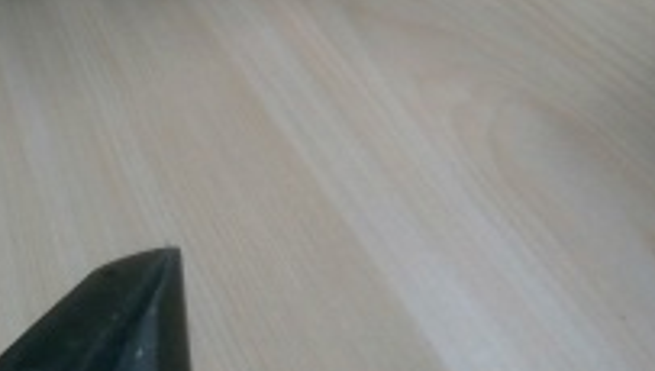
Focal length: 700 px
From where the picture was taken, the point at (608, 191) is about 20.0 cm away.
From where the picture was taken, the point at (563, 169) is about 21.0 cm away.
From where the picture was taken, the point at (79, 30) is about 30.2 cm away.
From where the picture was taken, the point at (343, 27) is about 27.7 cm away.
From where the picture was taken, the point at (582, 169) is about 20.8 cm away.
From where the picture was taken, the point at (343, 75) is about 25.7 cm away.
